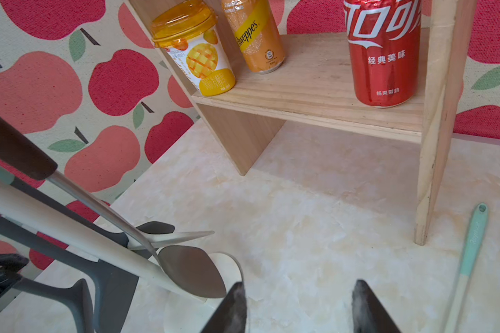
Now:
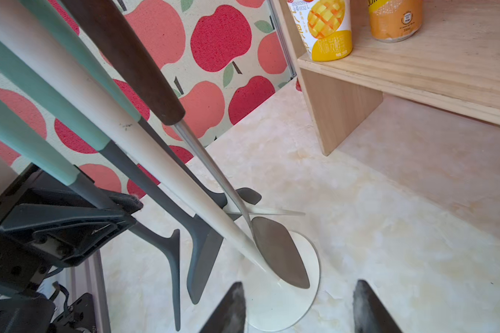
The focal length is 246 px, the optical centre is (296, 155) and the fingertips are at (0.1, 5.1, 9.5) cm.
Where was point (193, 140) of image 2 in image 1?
[75, 190]
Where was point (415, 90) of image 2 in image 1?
[277, 111]
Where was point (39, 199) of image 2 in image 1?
out of view
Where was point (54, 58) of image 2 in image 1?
out of view
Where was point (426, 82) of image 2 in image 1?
[284, 103]
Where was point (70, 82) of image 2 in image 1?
out of view
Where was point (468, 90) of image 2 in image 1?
[310, 106]
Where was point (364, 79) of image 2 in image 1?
[243, 107]
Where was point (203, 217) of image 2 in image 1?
[108, 260]
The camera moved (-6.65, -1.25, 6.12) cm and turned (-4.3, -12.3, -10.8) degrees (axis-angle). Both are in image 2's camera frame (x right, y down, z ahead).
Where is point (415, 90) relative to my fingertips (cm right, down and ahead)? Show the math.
Same point in image 1: (277, 111)
Lens distortion: small
Corrected for the turn = (277, 111) rotated by (4.3, 12.3, 10.8) degrees = (341, 93)
Parallax in x = 341 - 415 = -74 px
Pixels from centre = 341 - 296 = 45 px
Depth = (focal length * move right - pixels from centre * move ahead) / parallax = (246 * (-6.65) - 45 * 6.12) / (-74) = (-1635.9 - 275.4) / (-74) = -1911.3 / (-74) = 25.8 cm
Right of the camera ≈ 12.5 cm
Down from the camera ≈ -6.3 cm
Offset = (right, down, depth) - fingertips = (12.5, -6.3, 25.8) - (0.1, 5.1, 9.5) = (12.4, -11.4, 16.3) cm
Would the fingertips close on that exact spot? no
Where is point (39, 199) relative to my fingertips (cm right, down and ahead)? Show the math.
Same point in image 1: out of view, so can't triangulate
Depth by eye ≈ 20.5 cm
Right of the camera ≈ -21.4 cm
Down from the camera ≈ 3.4 cm
Offset = (right, down, depth) - fingertips = (-21.4, 3.4, 20.5) - (0.1, 5.1, 9.5) = (-21.5, -1.7, 11.0) cm
Would the fingertips close on that exact spot? no
